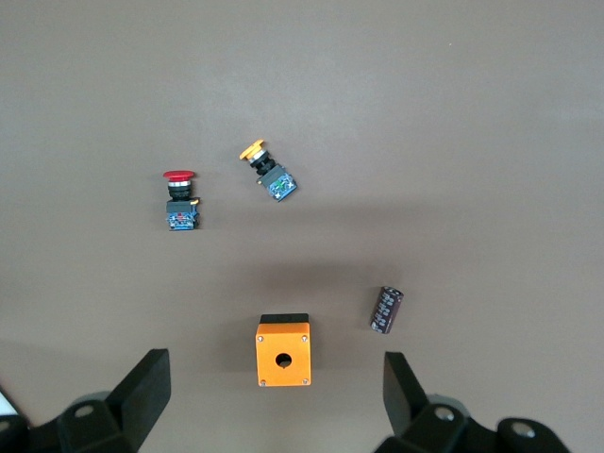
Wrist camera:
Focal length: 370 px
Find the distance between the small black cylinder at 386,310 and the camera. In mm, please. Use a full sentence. The small black cylinder at 386,310 appears at a camera distance of 516 mm.
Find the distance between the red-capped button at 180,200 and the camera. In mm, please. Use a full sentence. The red-capped button at 180,200 appears at a camera distance of 491 mm.
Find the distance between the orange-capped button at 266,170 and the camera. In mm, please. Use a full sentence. The orange-capped button at 266,170 appears at a camera distance of 477 mm.
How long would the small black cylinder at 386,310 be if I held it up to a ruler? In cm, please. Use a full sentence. The overall length of the small black cylinder at 386,310 works out to 6.7 cm.
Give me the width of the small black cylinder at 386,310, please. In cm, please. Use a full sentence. The breadth of the small black cylinder at 386,310 is about 3.2 cm.
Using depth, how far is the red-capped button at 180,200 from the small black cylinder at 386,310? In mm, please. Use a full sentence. The small black cylinder at 386,310 lies at a distance from the red-capped button at 180,200 of about 322 mm.
